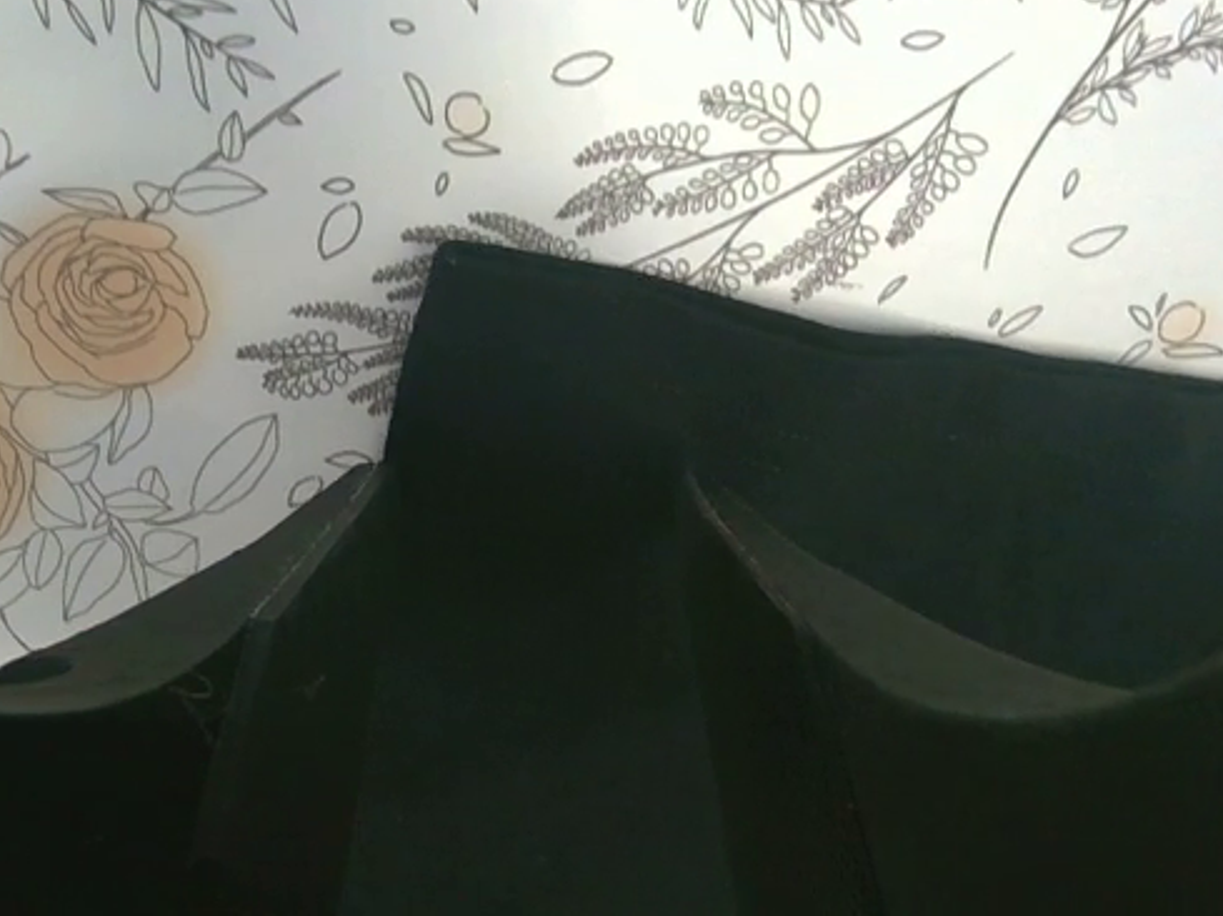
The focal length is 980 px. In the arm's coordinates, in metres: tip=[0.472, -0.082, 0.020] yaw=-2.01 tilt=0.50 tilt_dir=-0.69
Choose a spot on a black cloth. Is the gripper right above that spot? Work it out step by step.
Black cloth: pixel (884, 464)
Spot straight below the gripper: (528, 487)
Error right in the image: about 0.056 m
Error up in the image: about 0.001 m
Image right, in the arm's axes = (cos(yaw), sin(yaw)) = (cos(-2.01), sin(-2.01)) = (-0.425, -0.905)
Image up, in the arm's axes = (-sin(yaw), cos(yaw)) = (0.905, -0.425)
Move = error right * image right + error up * image up = 0.056 * (-0.425, -0.905) + 0.001 * (0.905, -0.425) = (-0.023, -0.051) m
Goal = tip + move = (0.472, -0.082) + (-0.023, -0.051) = (0.449, -0.133) m
Length of the move = sqrt((-0.023)^2 + (-0.051)^2) = 0.056 m
Lined up (within 0.02 m)? 0.056 >= 0.02, so no
